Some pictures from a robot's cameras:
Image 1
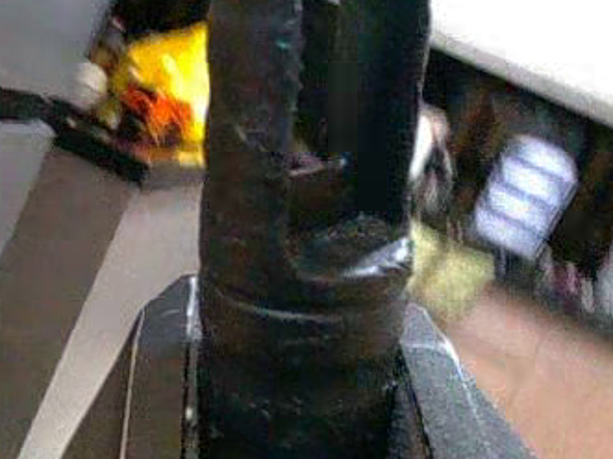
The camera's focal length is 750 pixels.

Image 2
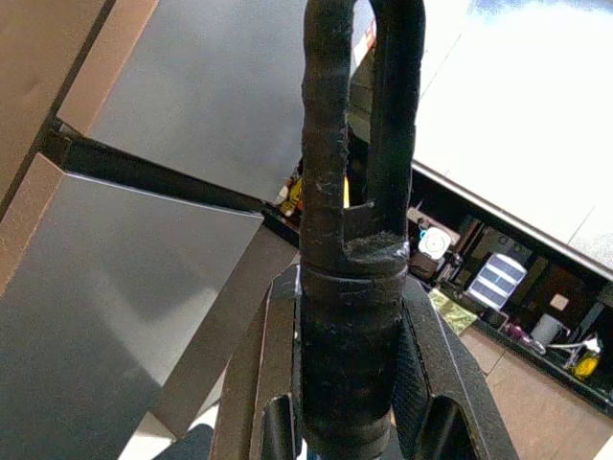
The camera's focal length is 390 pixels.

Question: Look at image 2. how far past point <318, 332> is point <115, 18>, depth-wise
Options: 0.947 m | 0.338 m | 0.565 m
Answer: 0.338 m

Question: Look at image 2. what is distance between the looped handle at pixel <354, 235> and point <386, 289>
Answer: 0.012 m

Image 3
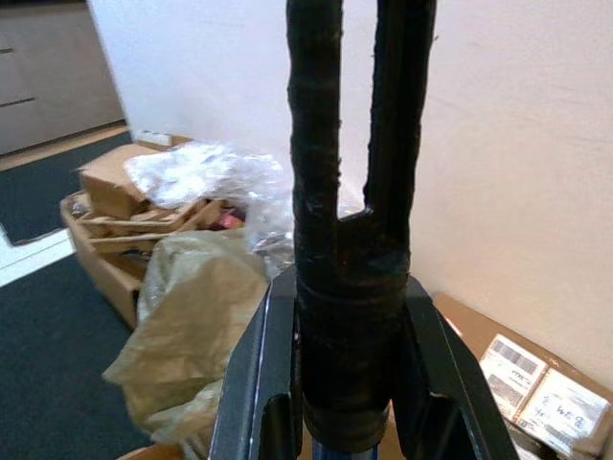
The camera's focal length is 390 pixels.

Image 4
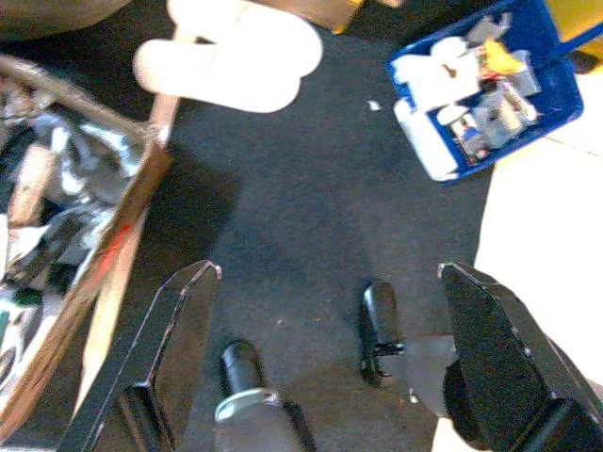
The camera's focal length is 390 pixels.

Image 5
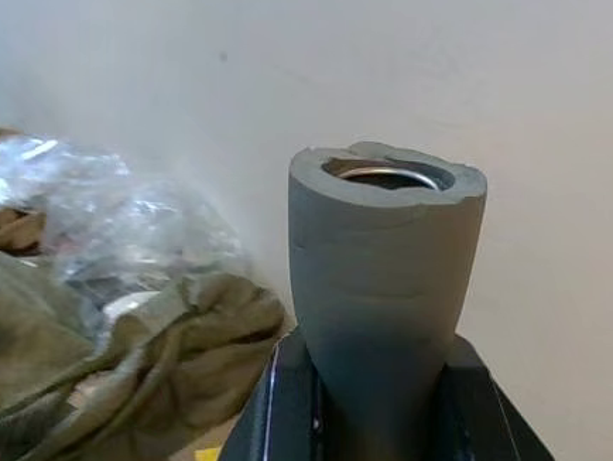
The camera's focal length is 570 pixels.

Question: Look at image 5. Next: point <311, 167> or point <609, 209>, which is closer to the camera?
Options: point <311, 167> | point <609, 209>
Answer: point <311, 167>

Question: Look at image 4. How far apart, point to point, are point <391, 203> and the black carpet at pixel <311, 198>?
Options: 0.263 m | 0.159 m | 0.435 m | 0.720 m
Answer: 0.159 m

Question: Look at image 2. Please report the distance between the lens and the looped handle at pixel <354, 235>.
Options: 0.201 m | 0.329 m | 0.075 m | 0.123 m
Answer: 0.075 m

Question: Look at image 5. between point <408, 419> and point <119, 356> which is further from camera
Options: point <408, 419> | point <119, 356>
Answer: point <119, 356>

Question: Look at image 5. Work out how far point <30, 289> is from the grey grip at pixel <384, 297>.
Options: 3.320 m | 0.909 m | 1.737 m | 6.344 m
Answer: 0.909 m

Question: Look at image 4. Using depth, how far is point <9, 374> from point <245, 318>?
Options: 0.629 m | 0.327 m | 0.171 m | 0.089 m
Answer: 0.327 m

